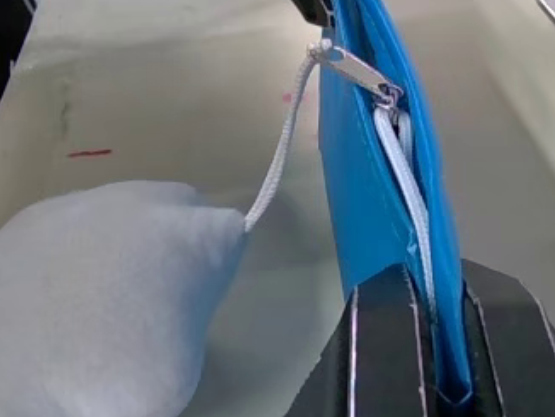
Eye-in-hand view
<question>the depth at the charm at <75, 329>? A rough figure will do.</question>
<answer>Approximately 139 millimeters</answer>
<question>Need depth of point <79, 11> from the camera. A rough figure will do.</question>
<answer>Approximately 358 millimeters</answer>
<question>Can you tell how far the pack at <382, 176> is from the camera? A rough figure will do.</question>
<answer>Approximately 102 millimeters</answer>
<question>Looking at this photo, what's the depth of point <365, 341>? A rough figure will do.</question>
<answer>Approximately 70 millimeters</answer>
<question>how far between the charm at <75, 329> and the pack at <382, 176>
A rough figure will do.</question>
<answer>Approximately 74 millimeters</answer>
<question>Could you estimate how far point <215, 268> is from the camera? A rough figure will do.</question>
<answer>Approximately 157 millimeters</answer>
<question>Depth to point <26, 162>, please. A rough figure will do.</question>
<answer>Approximately 263 millimeters</answer>
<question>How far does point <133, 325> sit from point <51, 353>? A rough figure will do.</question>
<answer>Approximately 16 millimeters</answer>
